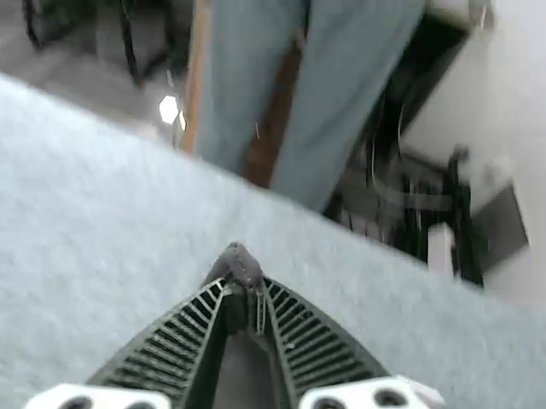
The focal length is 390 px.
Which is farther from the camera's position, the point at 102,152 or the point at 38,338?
the point at 102,152

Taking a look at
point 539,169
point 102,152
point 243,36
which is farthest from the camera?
point 539,169

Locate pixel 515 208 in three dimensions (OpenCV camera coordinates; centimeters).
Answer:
(84.8, 2.4, 131.4)

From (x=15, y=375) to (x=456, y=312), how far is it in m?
0.464

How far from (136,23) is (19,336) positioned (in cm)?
177.9

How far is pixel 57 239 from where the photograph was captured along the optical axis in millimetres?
392

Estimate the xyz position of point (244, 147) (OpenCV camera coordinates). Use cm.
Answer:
(-4.7, -12.8, 92.8)

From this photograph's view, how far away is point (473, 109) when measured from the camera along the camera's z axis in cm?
161.8

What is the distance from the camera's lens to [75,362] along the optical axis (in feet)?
1.100

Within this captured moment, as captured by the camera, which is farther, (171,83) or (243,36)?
(171,83)

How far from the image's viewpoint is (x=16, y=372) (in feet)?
1.047

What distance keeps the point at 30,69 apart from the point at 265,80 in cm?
120.9

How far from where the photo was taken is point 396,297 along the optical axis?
46.1 cm

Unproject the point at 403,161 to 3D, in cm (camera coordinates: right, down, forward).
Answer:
(65.5, -18.6, 182.1)

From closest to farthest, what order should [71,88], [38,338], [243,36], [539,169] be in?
1. [38,338]
2. [243,36]
3. [539,169]
4. [71,88]

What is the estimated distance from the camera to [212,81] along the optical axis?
0.815m

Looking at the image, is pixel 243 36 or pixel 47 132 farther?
pixel 243 36

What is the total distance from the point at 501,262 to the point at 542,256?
6.19 inches

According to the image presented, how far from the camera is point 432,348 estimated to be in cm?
43.4

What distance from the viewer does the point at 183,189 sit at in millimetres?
468

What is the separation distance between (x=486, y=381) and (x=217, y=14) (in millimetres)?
694

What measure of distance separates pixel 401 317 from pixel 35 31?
184.9 cm

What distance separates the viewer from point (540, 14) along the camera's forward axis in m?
1.339
